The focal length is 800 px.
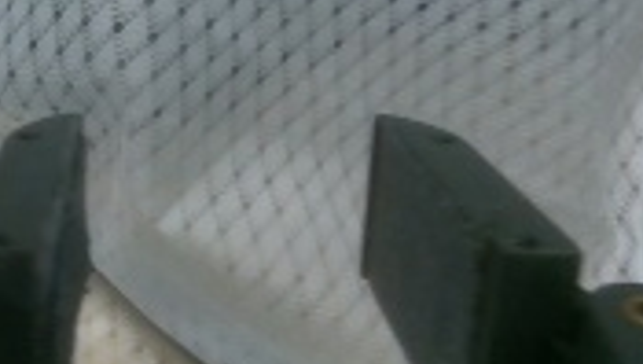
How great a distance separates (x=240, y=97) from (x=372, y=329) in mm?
57

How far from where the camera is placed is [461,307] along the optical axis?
0.083m

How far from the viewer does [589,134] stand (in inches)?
7.03

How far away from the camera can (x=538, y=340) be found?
8.0cm

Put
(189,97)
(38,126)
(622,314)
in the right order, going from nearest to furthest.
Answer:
1. (622,314)
2. (38,126)
3. (189,97)

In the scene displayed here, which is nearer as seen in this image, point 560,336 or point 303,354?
point 560,336

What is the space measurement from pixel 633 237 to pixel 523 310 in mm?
128

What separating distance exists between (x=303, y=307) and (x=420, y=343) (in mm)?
90

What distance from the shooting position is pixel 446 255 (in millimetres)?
86

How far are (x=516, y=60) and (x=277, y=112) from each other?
1.92 inches

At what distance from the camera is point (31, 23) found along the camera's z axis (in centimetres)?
16.5

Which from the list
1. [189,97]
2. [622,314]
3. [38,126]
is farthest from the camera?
[189,97]

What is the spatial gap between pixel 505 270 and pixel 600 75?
0.351 feet

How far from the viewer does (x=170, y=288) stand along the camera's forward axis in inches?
7.15

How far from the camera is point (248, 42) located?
16.6 centimetres

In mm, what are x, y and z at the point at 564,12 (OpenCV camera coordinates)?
(46, -34, 168)

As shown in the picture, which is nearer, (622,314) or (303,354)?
(622,314)

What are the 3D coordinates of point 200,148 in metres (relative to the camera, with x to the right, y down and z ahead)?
(-0.027, -0.007, 0.172)

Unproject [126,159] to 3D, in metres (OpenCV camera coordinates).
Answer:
(-0.043, -0.005, 0.172)

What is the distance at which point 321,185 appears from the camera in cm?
17.7

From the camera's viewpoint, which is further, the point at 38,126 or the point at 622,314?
the point at 38,126

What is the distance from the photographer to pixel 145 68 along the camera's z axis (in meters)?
0.164

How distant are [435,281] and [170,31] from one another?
9.5cm
